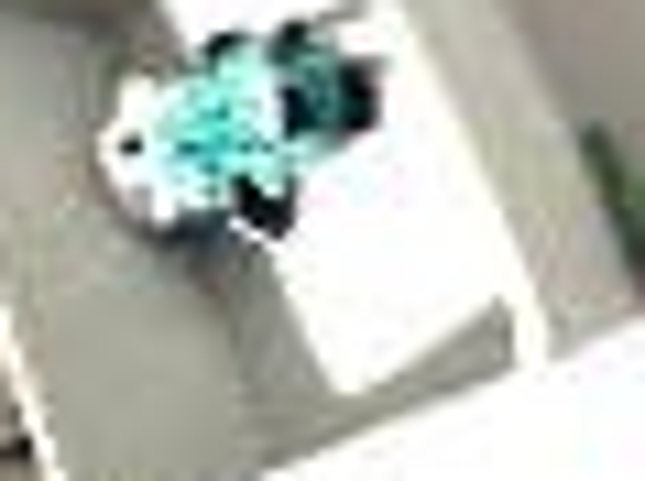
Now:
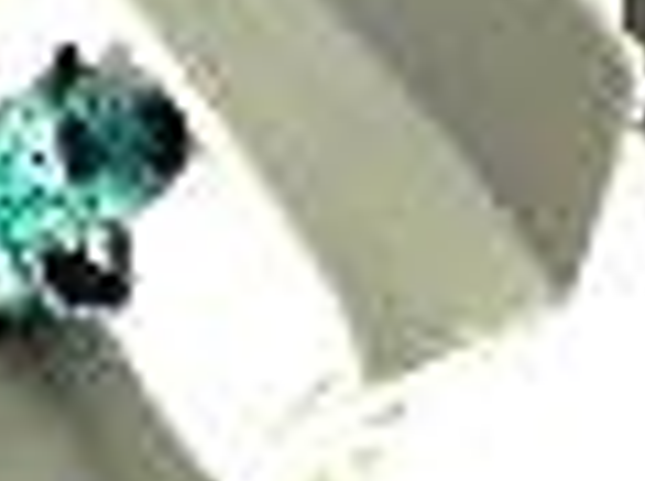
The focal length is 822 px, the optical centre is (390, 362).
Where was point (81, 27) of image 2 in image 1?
[305, 0]
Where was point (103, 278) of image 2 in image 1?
[269, 207]
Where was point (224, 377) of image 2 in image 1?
[357, 313]
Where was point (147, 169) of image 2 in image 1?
[339, 133]
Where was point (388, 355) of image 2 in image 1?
[556, 361]
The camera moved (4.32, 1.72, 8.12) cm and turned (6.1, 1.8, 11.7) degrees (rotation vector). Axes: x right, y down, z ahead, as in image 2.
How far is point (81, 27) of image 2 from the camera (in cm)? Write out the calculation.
Same point in image 1: (305, 0)
Lens distortion: too large to triangulate
Depth ~ 36.4 cm
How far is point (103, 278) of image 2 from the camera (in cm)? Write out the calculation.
Same point in image 1: (269, 207)
Lens distortion: too large to triangulate
Depth ~ 36.3 cm
